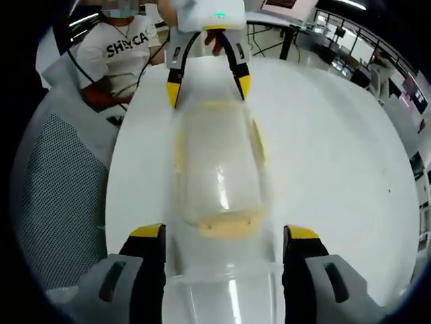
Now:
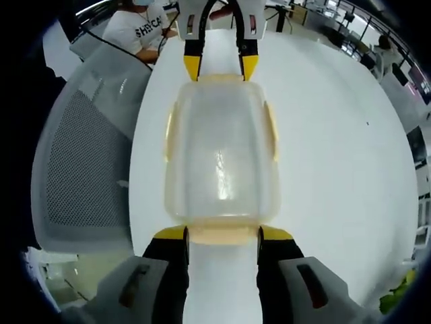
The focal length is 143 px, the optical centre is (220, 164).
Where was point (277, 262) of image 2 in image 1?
on the gripper
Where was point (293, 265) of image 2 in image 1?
on the gripper
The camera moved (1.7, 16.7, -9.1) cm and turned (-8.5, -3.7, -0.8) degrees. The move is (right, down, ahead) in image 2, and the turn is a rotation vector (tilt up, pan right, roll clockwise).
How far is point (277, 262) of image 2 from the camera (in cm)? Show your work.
Match in image 1: it moves with the camera, so can't triangulate
Depth ≈ 5.9 cm
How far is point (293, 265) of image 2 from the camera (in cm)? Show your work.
Match in image 1: it moves with the camera, so can't triangulate
Depth ≈ 5.2 cm
